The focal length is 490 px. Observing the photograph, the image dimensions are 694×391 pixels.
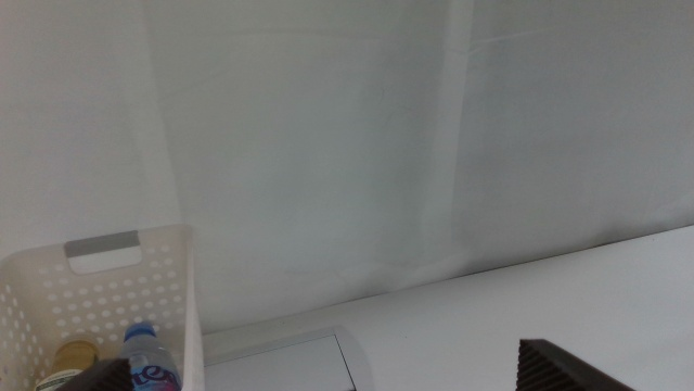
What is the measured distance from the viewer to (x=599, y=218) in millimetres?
649

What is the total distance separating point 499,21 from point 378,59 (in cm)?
12.0

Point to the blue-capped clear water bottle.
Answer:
(144, 356)

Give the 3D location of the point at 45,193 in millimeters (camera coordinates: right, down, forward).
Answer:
(-274, -5, 441)

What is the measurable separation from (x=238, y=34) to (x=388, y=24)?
5.34 inches

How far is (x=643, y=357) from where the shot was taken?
1.534ft

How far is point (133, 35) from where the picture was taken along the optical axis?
397mm

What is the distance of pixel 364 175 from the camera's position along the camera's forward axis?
0.524 meters

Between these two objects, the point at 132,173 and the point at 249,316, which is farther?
the point at 249,316

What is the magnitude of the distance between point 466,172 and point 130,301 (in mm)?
377

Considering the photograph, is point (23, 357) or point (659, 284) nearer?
point (23, 357)

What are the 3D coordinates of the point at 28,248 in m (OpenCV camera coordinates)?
(-0.301, 0.045, 0.459)

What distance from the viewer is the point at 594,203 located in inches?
25.03

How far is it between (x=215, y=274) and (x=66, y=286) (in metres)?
0.138

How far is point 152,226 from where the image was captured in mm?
483

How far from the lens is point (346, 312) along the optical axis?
1.891 ft

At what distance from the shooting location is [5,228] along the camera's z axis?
0.446 m
